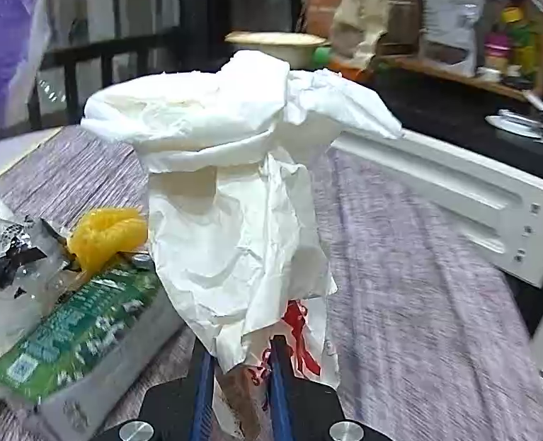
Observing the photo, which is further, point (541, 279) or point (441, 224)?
point (541, 279)

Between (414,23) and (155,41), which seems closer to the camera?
(414,23)

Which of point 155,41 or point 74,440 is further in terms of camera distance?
point 155,41

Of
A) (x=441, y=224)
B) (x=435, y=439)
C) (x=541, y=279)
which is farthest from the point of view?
(x=541, y=279)

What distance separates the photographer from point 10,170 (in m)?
0.488

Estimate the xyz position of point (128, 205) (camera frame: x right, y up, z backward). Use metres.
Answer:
(-0.138, 0.015, -0.406)

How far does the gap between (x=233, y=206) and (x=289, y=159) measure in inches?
0.88

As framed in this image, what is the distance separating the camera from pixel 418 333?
0.266 m

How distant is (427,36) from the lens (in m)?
0.756

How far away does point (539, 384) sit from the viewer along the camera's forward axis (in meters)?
0.221

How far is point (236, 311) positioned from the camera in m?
0.117

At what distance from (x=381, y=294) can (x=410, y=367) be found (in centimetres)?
6.9

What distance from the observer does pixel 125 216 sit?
25.1 cm

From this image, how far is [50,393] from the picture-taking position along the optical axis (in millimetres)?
157

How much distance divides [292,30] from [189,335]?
106.3cm

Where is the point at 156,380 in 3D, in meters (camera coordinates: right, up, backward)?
(-0.064, -0.089, -0.226)

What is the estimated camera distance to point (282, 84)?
13.1 cm

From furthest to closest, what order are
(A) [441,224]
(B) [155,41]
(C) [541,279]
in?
(B) [155,41], (C) [541,279], (A) [441,224]

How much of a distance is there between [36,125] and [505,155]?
132.6 cm

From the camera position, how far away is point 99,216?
239 millimetres

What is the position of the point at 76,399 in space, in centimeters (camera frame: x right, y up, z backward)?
(-8.6, -7.9, -16.8)

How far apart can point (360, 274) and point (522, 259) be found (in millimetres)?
355

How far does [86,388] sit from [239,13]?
1.397 m
